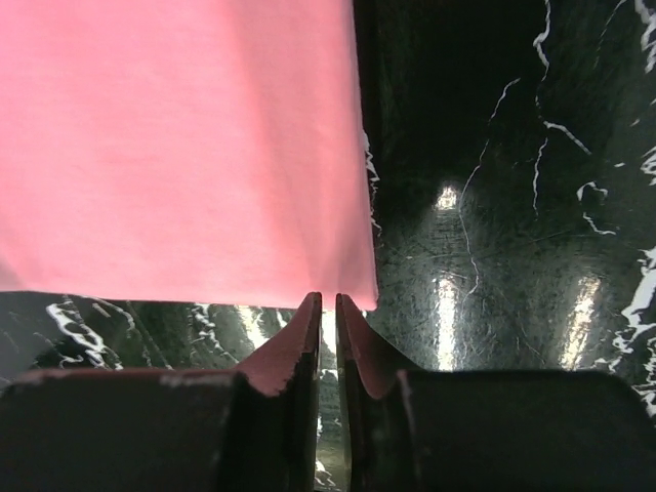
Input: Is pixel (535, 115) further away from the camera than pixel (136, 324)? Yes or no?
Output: No
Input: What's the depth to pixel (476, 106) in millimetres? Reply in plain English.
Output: Pixel (476, 106) sits about 117 millimeters away.
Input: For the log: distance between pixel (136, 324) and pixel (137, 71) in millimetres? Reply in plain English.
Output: Looks like 148 millimeters.
